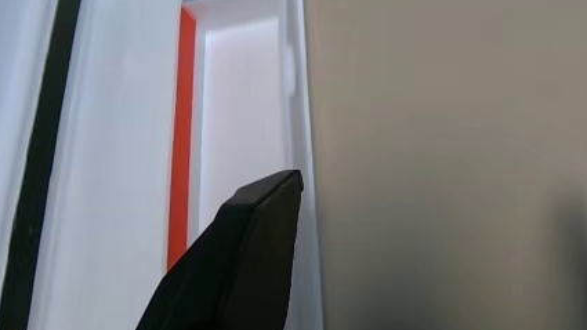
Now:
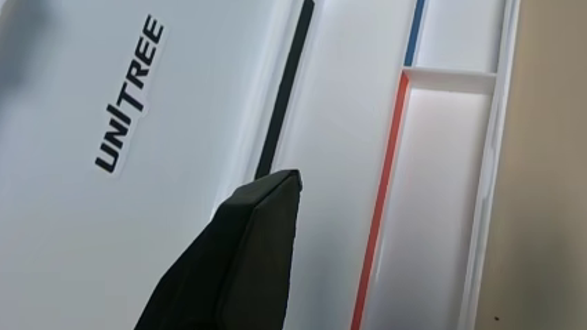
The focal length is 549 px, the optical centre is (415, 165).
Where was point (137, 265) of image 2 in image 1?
hidden
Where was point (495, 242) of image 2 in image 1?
out of view
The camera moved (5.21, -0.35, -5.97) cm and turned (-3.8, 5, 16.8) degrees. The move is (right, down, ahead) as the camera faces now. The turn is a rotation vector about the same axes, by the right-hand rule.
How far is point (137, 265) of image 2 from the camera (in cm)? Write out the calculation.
Match in image 1: hidden, so can't triangulate
Estimated depth ≈ 17.1 cm
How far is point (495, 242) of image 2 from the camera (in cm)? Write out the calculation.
Match in image 1: out of view, so can't triangulate
Estimated depth ≈ 19.5 cm
